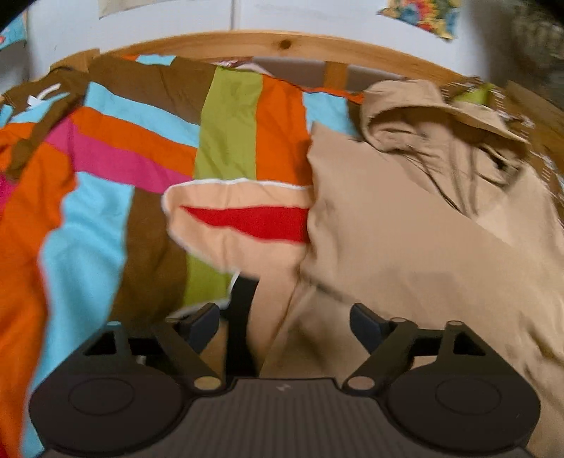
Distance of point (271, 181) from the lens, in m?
approx. 0.31 m

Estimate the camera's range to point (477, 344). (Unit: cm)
approx. 7 cm

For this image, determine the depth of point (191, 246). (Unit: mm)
approx. 227 mm

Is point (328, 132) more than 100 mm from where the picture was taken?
yes

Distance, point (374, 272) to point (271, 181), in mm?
approx. 161 mm

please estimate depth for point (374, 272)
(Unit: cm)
approx. 23 cm

